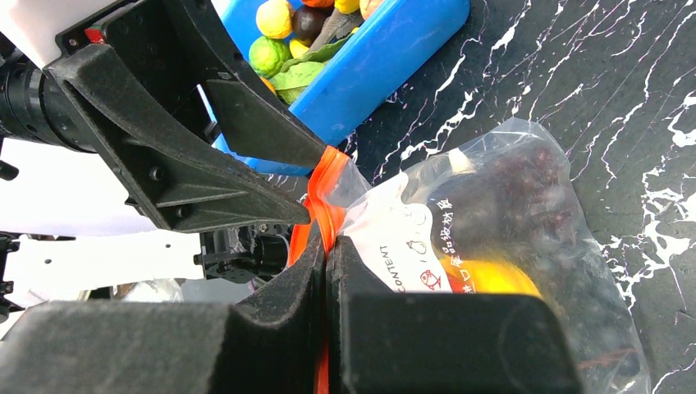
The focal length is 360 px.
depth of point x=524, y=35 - 0.366 m
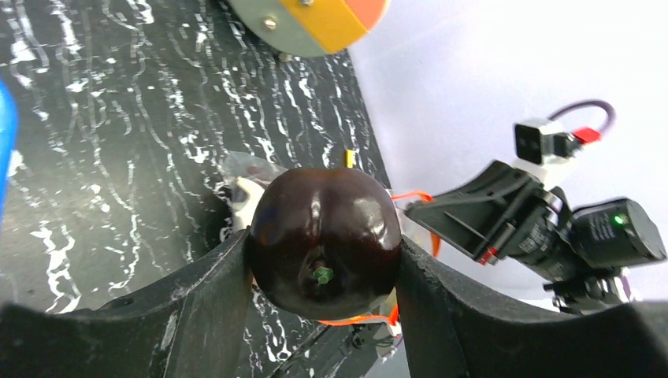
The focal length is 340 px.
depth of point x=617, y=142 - 0.652 m
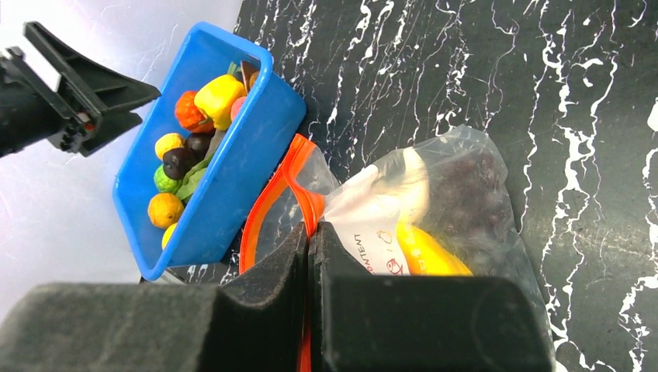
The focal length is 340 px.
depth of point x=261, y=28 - 0.721 m
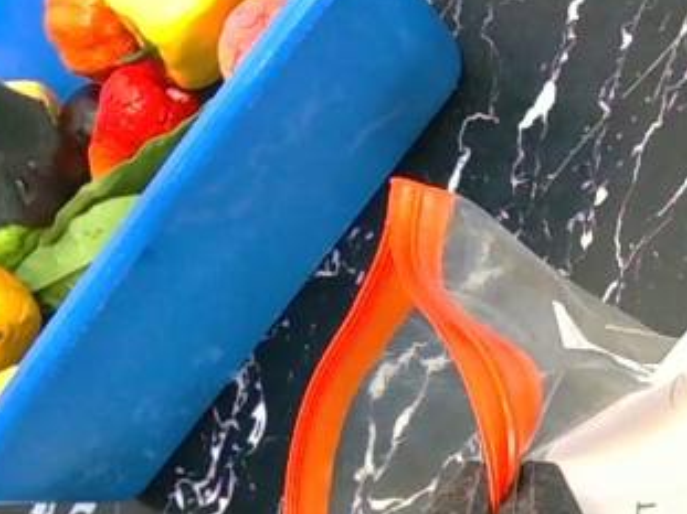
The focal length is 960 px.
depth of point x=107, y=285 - 0.464 m
